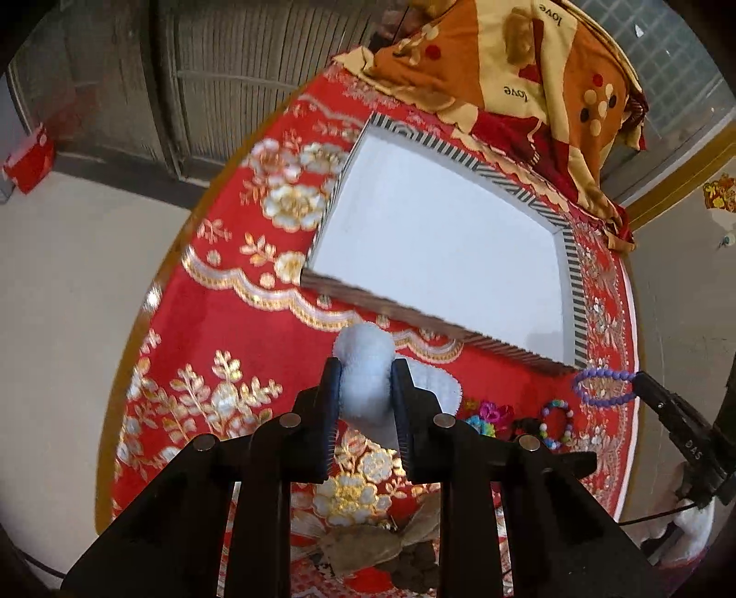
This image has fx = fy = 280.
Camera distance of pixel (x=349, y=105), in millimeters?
335 millimeters
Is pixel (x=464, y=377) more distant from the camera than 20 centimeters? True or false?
true
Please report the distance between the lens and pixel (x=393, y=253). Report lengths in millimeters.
264 millimeters
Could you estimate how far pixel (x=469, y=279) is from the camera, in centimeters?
28.2 centimeters
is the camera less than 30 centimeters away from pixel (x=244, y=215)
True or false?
true
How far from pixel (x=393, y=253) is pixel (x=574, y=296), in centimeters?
26.1 centimeters
